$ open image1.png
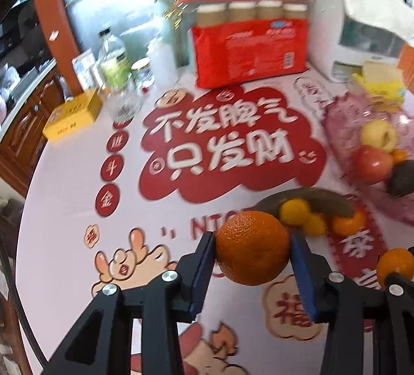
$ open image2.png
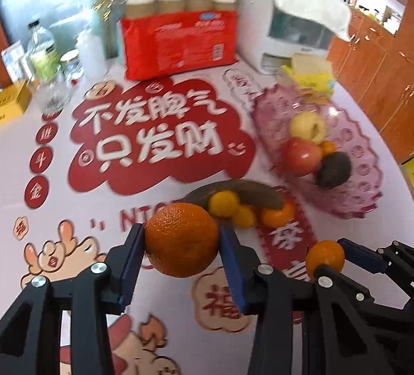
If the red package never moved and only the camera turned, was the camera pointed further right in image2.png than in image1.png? yes
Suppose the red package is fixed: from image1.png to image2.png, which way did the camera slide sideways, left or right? right
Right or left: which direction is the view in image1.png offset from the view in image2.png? left
